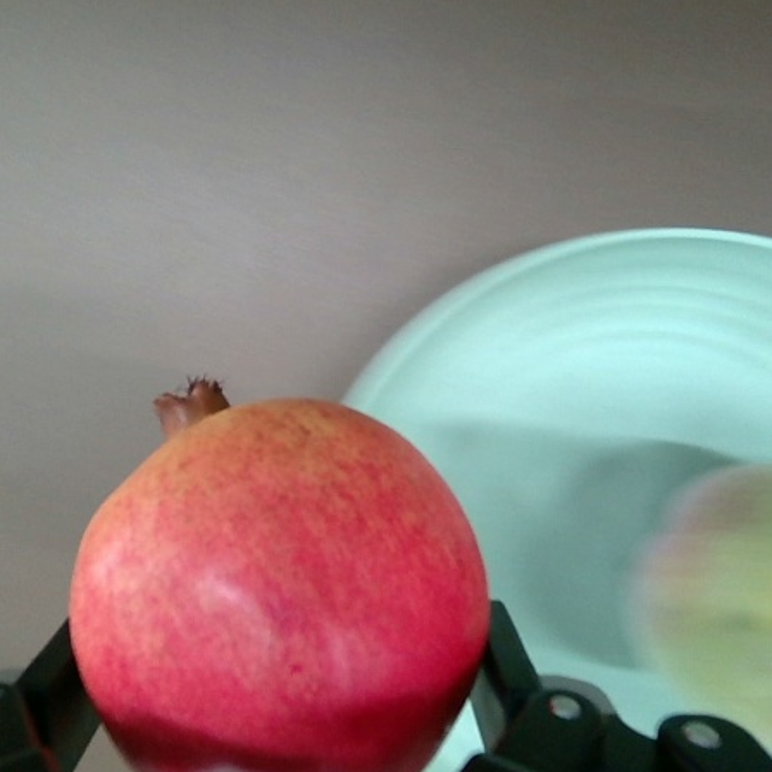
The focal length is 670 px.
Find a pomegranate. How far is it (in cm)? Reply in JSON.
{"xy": [280, 590], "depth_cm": 10.6}
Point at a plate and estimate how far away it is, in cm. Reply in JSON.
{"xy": [609, 367], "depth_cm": 23.3}
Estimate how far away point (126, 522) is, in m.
0.115
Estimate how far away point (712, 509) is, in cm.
19.5
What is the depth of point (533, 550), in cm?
24.2
